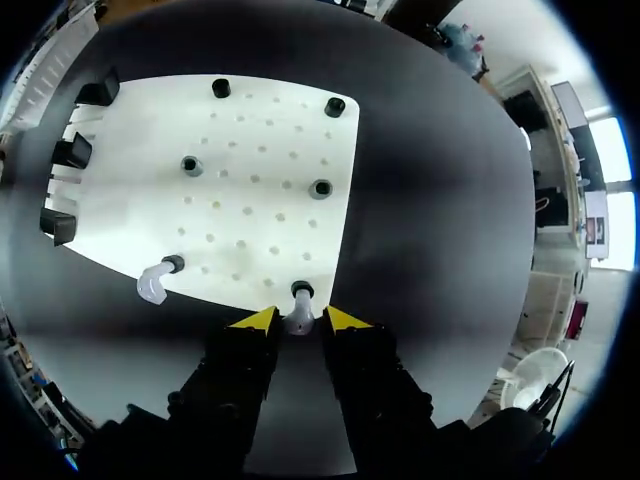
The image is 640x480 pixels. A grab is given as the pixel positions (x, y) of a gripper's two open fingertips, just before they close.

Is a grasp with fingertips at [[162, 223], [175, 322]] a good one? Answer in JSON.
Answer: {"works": true}

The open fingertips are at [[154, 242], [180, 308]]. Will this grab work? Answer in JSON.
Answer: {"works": true}

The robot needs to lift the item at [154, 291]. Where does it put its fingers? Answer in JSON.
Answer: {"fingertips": [[144, 265], [194, 281]]}

